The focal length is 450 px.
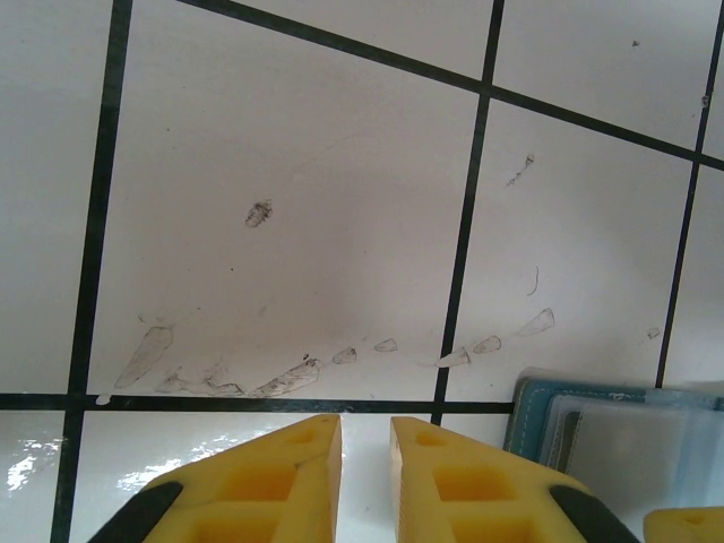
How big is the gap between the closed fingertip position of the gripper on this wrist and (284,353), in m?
0.038

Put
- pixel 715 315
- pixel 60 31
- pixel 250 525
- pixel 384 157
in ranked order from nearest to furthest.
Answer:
1. pixel 250 525
2. pixel 60 31
3. pixel 384 157
4. pixel 715 315

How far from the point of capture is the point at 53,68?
99 millimetres

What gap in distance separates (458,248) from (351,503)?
84 mm

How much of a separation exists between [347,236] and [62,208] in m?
0.069

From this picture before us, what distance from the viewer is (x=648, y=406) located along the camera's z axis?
16.9 centimetres

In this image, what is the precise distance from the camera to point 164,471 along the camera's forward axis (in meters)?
0.114

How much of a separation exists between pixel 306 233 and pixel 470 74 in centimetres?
7.0

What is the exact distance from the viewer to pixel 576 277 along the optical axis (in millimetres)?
156

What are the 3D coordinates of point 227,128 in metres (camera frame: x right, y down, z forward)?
(-0.033, -0.037, 0.113)

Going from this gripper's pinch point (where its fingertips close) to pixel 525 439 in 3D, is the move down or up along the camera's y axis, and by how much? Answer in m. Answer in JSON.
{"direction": "down", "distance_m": 0.021}

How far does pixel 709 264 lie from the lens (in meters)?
0.180

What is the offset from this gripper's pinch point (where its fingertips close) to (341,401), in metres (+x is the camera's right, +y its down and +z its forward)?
(-0.007, 0.003, 0.036)

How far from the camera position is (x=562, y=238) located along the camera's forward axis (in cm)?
15.3

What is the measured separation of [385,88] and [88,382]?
0.109 metres

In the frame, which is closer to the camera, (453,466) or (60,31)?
(453,466)

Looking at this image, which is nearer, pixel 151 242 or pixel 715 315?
pixel 151 242

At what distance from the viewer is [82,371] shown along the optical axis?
0.106 m

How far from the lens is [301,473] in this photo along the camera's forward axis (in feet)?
0.222

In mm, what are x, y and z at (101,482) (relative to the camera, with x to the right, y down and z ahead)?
(-64, 51, 109)

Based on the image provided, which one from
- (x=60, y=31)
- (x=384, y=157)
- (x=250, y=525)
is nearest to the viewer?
(x=250, y=525)

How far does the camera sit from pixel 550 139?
0.147 m

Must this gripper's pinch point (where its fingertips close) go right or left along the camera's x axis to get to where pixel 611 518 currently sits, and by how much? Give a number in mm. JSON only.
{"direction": "right", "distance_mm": 31}

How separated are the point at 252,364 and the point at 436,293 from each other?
0.058 metres

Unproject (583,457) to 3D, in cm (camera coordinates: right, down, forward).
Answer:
(7.8, 6.4, 15.5)

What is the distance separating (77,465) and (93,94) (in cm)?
8.8
